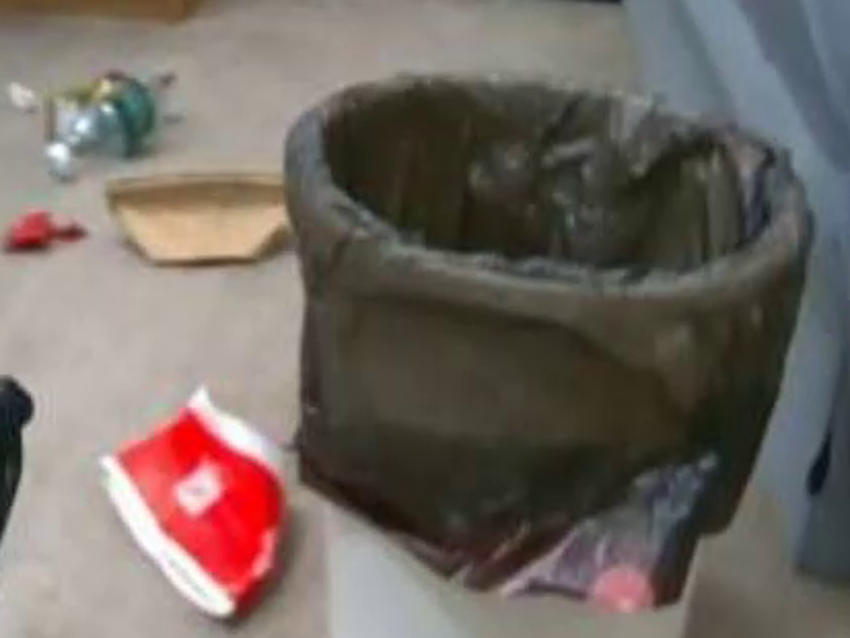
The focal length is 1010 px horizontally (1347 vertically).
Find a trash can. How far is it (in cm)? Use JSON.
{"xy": [552, 274], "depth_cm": 39.3}
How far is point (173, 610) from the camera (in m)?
0.66
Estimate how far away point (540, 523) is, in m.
0.42
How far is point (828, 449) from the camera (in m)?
0.56
